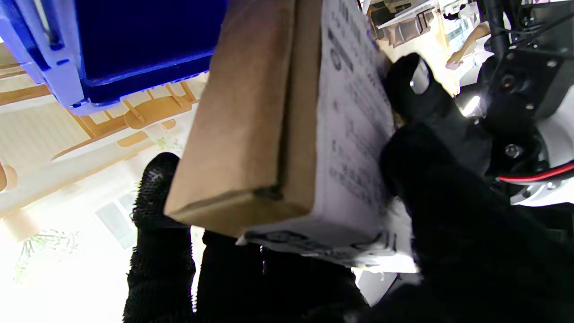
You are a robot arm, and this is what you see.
Prompt: Quick one: depth of the point at 134,61?
[a] 43.5 cm [b] 20.7 cm [c] 91.3 cm [d] 9.9 cm
Response: [b]

Prompt: Tell me which of the point at 123,224 and the point at 539,68 sits nearer to the lens.
[a] the point at 539,68 [b] the point at 123,224
Response: [a]

Prompt: Which is closer: the point at 101,168, the point at 91,17?
[a] the point at 91,17 [b] the point at 101,168
Response: [a]

Prompt: The point at 57,273 or the point at 119,182: which one is farther away from the camera?
[a] the point at 57,273 [b] the point at 119,182
Response: [b]

Prompt: In three-dimensional space, how far apart are the point at 134,61 and the point at 119,182?
[a] 60.9 cm [b] 39.1 cm [c] 94.9 cm
Response: [b]

Prompt: Quick check: how far is the point at 123,224 from the point at 57,273?
[a] 7.0 cm [b] 12.2 cm
Response: [b]

